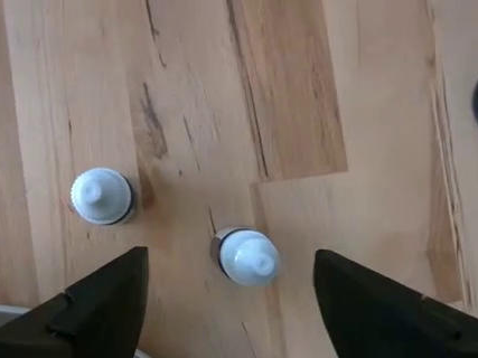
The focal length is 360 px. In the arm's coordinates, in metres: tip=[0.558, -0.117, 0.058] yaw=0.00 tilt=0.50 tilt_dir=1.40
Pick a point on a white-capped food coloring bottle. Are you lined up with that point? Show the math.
White-capped food coloring bottle: pixel (244, 256)
Where the gripper would land: (238, 267)
Error right in the picture ≈ 0.001 m
Error up in the picture ≈ 0.003 m
Picture right, in the arm's axes = (cos(yaw), sin(yaw)) = (cos(0.00), sin(0.00)) = (1.000, 0.000)
Picture up, in the arm's axes = (-sin(yaw), cos(yaw)) = (0.000, 1.000)
Move = error right * picture right + error up * picture up = 0.001 * (1.000, 0.000) + 0.003 * (0.000, 1.000) = (0.001, 0.003) m
New position = tip + move = (0.558, -0.117) + (0.001, 0.003) = (0.559, -0.114) m
Distance to move = sqrt(0.001^2 + 0.003^2) = 0.003 m
Lined up (within 0.02 m)? 0.003 < 0.02, so yes
